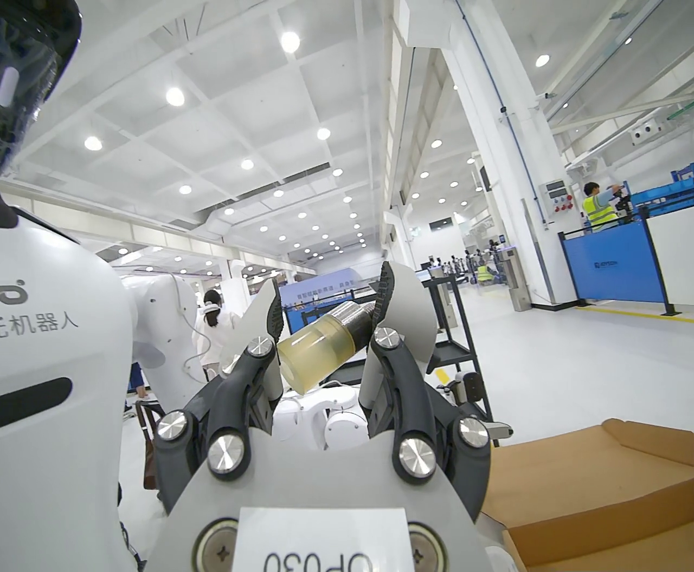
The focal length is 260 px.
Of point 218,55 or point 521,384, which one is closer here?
point 521,384

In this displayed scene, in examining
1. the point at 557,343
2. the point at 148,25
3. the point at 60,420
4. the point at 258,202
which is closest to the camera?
the point at 60,420

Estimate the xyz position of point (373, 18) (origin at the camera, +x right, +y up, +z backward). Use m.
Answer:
(0.557, 3.073, -2.765)

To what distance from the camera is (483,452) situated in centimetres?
6.5

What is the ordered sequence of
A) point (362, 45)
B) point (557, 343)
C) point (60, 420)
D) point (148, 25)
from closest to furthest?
point (60, 420) → point (148, 25) → point (557, 343) → point (362, 45)

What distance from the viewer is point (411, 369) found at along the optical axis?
0.08m

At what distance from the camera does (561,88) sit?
11.582ft

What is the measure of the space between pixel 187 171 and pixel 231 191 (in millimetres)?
887

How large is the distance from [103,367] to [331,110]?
14.642 feet

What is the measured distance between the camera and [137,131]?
3216mm

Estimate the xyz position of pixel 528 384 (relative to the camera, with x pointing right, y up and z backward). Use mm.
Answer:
(1666, -819, -2034)

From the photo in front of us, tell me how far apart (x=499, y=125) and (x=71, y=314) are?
4.27 m

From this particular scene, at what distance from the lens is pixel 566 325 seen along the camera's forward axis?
2.84 metres

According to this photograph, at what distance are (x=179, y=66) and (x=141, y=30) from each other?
0.68 metres

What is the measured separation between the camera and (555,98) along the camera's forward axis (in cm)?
375.8

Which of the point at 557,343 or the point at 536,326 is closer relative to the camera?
the point at 557,343

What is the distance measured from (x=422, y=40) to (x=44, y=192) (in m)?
5.44

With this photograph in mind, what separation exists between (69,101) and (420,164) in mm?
5124

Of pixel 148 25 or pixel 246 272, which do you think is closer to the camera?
pixel 148 25

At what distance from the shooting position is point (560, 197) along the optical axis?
119.65 inches

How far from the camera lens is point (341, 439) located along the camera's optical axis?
1.497 feet

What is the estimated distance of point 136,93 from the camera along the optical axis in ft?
9.16

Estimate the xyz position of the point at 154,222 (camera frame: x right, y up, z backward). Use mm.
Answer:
(-3177, 1141, -4858)
